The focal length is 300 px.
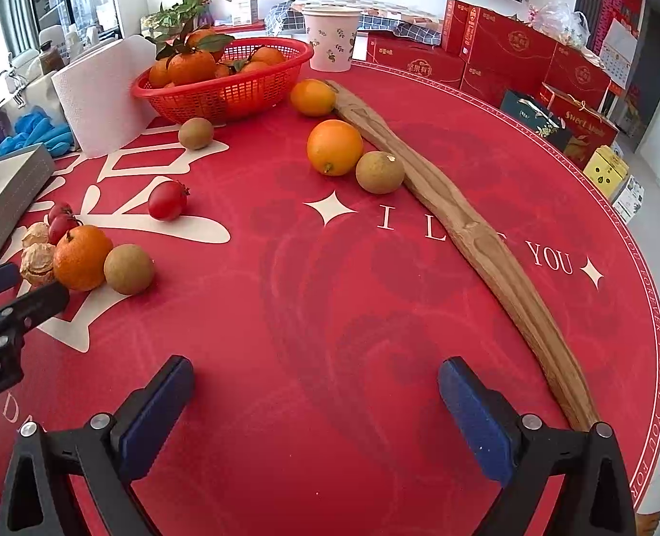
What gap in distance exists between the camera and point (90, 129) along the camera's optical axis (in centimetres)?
17.5

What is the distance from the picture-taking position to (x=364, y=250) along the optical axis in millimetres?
147

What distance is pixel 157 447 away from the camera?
0.223 ft

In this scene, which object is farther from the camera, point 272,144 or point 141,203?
point 272,144

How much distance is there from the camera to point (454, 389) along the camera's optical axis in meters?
0.094

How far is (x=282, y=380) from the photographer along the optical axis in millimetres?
109

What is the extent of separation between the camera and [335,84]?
0.254 meters

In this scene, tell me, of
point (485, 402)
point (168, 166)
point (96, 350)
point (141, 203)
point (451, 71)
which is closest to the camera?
point (485, 402)

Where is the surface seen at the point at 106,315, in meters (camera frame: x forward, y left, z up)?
(0.118, 0.113, -0.024)

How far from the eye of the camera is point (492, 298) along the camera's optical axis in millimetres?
134

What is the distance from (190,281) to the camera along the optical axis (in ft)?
0.433

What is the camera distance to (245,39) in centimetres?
25.0

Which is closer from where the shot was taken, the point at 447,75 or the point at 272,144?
the point at 272,144

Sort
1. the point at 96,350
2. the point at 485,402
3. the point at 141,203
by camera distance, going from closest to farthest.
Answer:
the point at 485,402 → the point at 96,350 → the point at 141,203

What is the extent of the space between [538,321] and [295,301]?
12.0 centimetres

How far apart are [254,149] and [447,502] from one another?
23.2 cm

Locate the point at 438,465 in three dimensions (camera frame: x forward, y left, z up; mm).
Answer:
(91, -43, -76)

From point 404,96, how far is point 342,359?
0.277m

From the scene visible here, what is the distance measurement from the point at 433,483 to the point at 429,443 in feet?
0.057

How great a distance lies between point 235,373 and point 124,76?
259 millimetres

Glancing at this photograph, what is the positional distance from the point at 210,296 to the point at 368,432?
9.0 cm

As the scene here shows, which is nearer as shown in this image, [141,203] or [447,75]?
[141,203]

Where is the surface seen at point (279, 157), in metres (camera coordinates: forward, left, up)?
(0.190, 0.034, 0.075)
